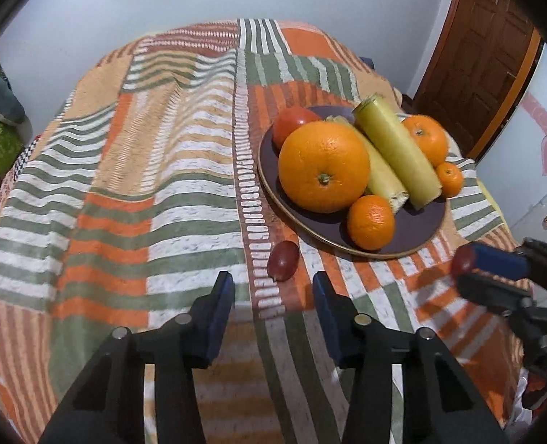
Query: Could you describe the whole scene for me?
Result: A dark round plate piled with orange, red and yellow-green fruit-like items sits on a patterned cloth. A small reddish-brown oval object lies on the cloth in front of black gripper fingers, and another black gripper reaches in from the right. A pale wall and a brown wooden door are behind the table.
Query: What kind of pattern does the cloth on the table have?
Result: It has wavy stripes in green, orange, tan and white.
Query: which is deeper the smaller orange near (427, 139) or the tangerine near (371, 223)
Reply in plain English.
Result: Comparing how far the smaller orange near (427, 139) and the tangerine near (371, 223) are from the camera, the farther is the smaller orange.
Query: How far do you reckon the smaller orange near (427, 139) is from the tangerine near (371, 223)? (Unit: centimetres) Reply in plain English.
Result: A straight line from the smaller orange near (427, 139) to the tangerine near (371, 223) would be 12.3 centimetres long.
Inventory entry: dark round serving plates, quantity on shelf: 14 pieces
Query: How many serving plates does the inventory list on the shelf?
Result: 14 pieces
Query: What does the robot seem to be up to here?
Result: Picking up small reddish-brown objects
